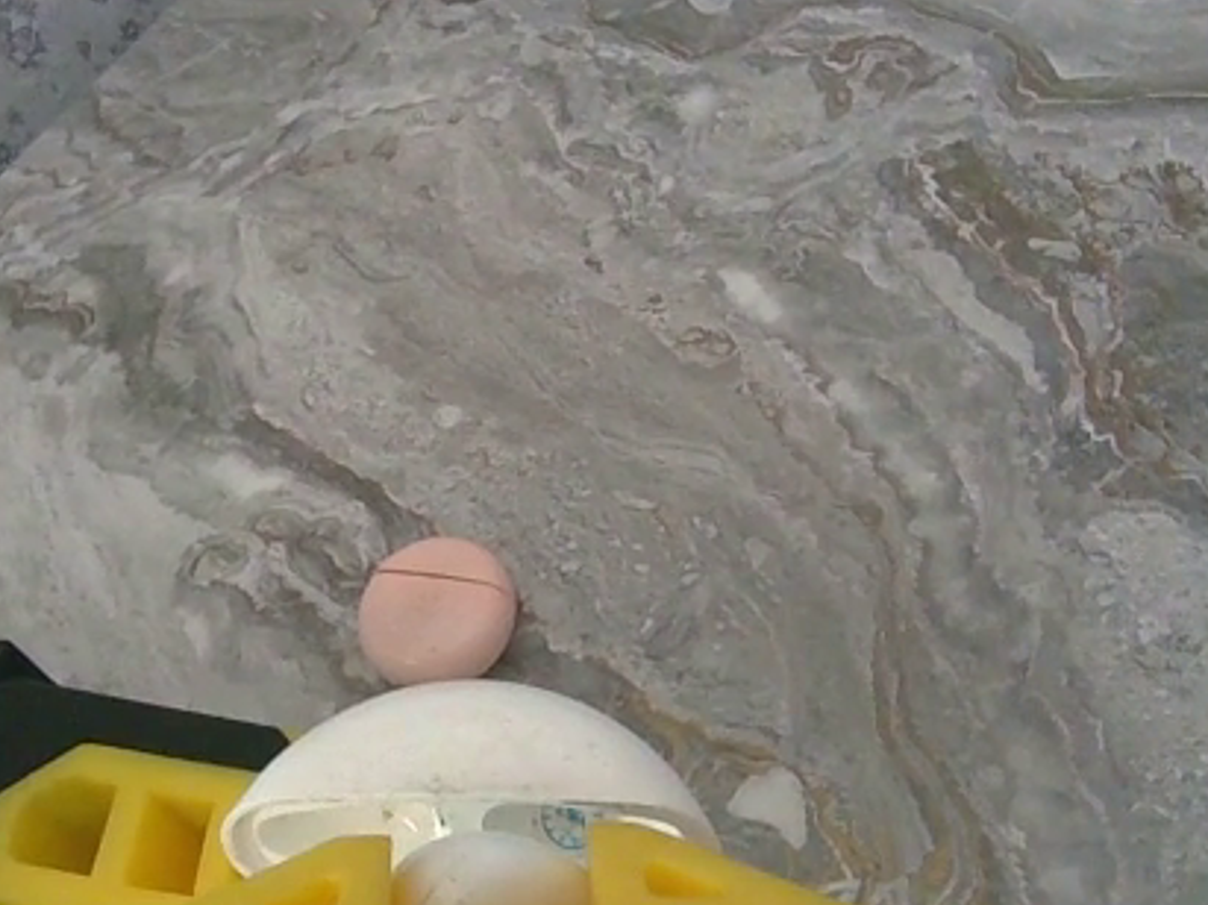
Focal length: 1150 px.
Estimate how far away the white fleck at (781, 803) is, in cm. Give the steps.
Real span ≈ 1.8 cm
Endpoints: (743, 782), (807, 818)
Span in the image = √((807 - 743)² + (818 - 782)²) = 73 px
Distance from the camera = focal length · real span / span in the image = 1150 · 1.8 / 73 = 28.4 cm
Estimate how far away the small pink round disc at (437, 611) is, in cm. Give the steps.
Real span ≈ 4.8 cm
Endpoints: (360, 611), (515, 611)
Span in the image = 515 - 360 = 155 px
Distance from the camera = focal length · real span / span in the image = 1150 · 4.8 / 155 = 35.6 cm
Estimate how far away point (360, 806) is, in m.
0.106
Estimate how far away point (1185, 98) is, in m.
0.386
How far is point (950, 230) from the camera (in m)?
0.387
